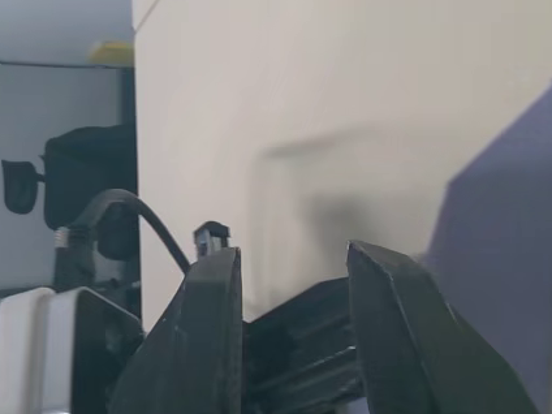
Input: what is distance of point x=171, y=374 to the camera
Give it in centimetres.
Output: approximately 6.2 centimetres
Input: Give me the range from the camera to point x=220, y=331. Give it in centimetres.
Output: approximately 6.8 centimetres
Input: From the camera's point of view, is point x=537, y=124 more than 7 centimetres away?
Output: yep
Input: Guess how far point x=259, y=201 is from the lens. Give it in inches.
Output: approximately 11.1 inches
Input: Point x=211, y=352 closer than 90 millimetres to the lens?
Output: yep
